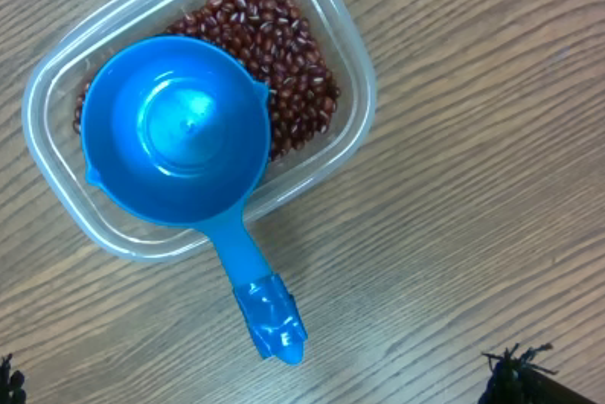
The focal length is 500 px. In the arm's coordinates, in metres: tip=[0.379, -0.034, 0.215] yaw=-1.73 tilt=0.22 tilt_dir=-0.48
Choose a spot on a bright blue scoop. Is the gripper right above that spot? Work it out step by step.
Bright blue scoop: pixel (177, 119)
Where the gripper would land: (228, 209)
Offset right in the picture ~ -0.027 m
Offset up in the picture ~ 0.039 m
Picture right, in the arm's axes = (cos(yaw), sin(yaw)) = (cos(-1.73), sin(-1.73)) = (-0.159, -0.987)
Picture up, in the arm's axes = (-sin(yaw), cos(yaw)) = (0.987, -0.159)
Move = offset right * picture right + offset up * picture up = -0.027 * (-0.159, -0.987) + 0.039 * (0.987, -0.159) = (0.043, 0.020) m
Goal = tip + move = (0.379, -0.034) + (0.043, 0.020) = (0.422, -0.014) m
Length of the move = sqrt(0.043**2 + 0.020**2) = 0.047 m
Lined up (within 0.02 m)? 0.047 >= 0.02, so no
